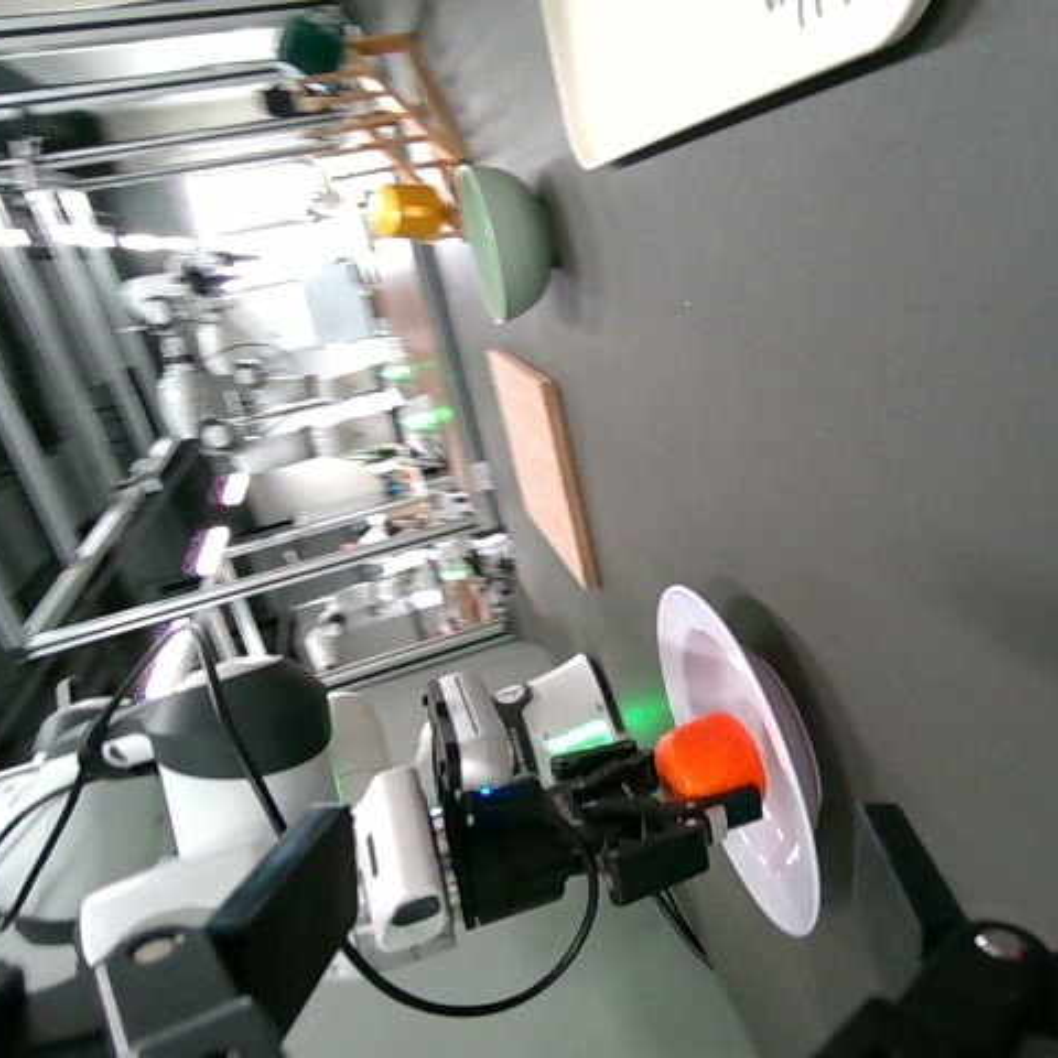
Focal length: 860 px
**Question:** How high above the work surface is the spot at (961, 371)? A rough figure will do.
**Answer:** It's 0 cm up.

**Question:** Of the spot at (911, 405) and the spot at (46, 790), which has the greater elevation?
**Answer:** It's the spot at (46, 790).

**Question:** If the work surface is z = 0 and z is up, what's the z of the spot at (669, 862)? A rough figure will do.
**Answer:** Its height is 9 cm.

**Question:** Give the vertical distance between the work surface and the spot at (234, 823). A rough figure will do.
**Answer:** Its height is 31 cm.

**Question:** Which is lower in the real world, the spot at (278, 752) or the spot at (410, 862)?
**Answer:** It's the spot at (410, 862).

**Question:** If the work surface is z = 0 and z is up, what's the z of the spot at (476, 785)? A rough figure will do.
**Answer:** Its height is 18 cm.

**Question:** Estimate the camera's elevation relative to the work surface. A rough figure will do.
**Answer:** The camera is at 18 cm.

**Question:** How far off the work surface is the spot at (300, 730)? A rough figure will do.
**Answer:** Its height is 26 cm.

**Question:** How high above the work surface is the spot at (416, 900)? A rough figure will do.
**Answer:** It's 22 cm up.

